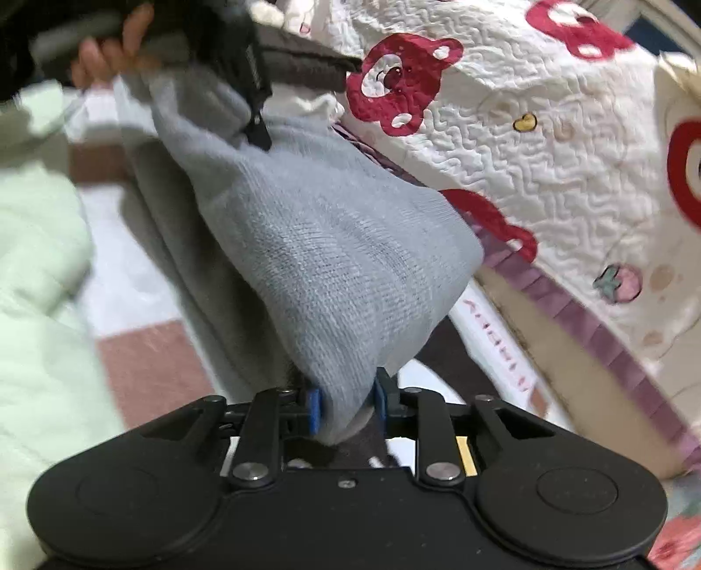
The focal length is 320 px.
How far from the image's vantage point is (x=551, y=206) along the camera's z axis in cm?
43.8

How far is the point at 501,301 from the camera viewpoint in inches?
20.71

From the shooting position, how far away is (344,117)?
0.639m

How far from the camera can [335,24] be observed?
23.55 inches

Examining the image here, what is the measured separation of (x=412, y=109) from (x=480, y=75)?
0.507ft

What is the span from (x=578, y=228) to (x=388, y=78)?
46.2 centimetres

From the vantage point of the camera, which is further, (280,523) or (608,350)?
(608,350)

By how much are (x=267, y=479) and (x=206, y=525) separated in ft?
0.052

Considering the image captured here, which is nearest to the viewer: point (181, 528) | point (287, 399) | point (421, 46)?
point (181, 528)

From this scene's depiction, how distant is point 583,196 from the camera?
40.0cm

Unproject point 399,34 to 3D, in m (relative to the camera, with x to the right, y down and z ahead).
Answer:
(0.111, -0.554, 0.520)

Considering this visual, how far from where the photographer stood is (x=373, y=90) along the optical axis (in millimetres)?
590

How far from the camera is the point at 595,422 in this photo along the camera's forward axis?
0.428 metres

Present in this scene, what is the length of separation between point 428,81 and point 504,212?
290 mm

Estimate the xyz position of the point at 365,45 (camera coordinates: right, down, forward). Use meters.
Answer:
(0.042, -0.561, 0.572)

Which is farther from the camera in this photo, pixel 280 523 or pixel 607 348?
pixel 607 348

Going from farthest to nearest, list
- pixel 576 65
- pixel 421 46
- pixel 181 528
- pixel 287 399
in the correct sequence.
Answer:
pixel 421 46, pixel 576 65, pixel 287 399, pixel 181 528

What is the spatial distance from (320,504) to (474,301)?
502mm

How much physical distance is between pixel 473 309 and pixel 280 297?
0.423m

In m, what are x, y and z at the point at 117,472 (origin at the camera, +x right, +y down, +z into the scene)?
(-0.044, 0.033, 0.046)

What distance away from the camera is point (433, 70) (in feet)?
1.651

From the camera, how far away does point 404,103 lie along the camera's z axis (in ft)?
1.836
